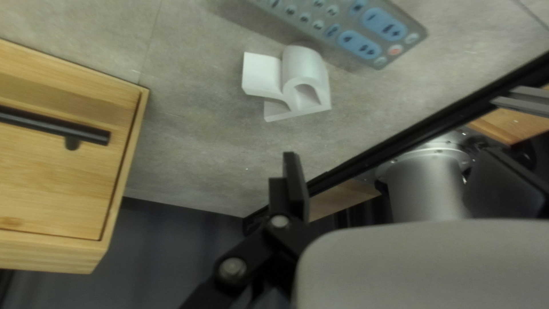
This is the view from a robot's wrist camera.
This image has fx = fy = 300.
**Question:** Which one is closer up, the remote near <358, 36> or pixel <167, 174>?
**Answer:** remote near <358, 36>

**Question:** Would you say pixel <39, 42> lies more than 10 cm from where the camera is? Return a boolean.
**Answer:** true

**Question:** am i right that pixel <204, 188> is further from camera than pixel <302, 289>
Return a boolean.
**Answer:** true

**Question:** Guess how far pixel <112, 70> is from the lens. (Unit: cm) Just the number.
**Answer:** 29.9

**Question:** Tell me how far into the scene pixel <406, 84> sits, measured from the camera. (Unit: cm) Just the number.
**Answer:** 30.8

